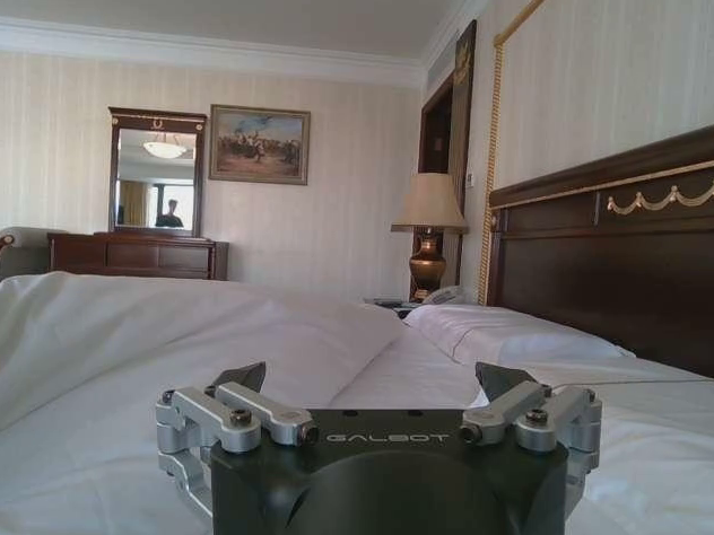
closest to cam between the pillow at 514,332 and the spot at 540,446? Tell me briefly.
Looks like the spot at 540,446.
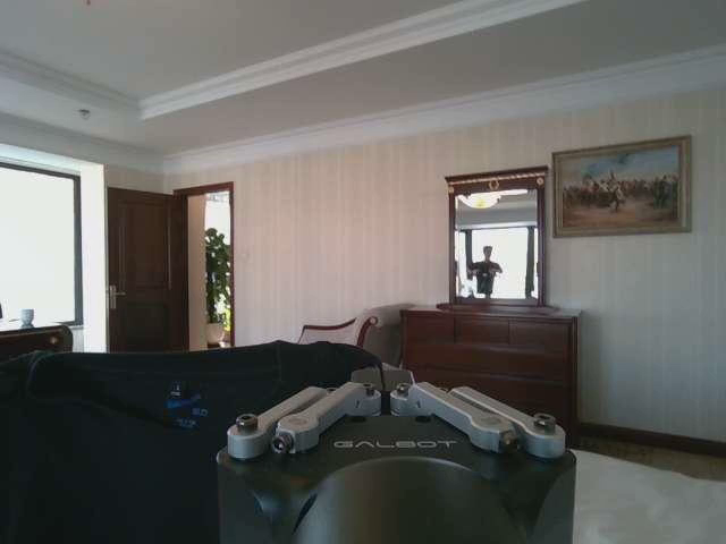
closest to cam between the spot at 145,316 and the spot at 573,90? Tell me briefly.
Looks like the spot at 573,90.
